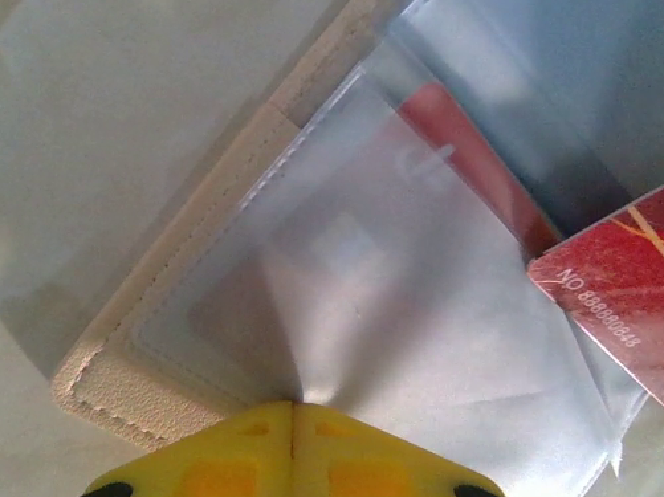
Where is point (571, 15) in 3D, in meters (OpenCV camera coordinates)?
(0.037, -0.036, 0.083)

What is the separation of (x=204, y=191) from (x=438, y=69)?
40 millimetres

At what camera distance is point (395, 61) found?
79mm

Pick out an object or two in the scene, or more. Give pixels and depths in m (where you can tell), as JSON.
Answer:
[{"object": "tan-beige stitched folding card holder", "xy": [158, 329], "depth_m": 0.083}, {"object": "clear see-through pocket", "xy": [403, 316]}]

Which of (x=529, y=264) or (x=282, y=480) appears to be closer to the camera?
(x=282, y=480)

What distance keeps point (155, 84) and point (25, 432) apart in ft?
0.199

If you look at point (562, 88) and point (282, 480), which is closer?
point (282, 480)

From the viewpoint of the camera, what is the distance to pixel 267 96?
78 mm

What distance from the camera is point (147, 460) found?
6.9 centimetres

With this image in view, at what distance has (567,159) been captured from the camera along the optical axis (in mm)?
91

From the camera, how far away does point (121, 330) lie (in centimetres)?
8.1

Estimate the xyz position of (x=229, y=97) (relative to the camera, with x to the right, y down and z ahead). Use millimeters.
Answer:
(-15, -22, 76)

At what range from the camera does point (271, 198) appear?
8.0cm

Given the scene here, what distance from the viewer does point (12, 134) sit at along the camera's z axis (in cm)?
6.8

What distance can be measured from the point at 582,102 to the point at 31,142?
0.281 ft

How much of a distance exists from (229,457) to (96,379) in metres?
0.028

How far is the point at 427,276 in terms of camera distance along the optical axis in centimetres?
8.9
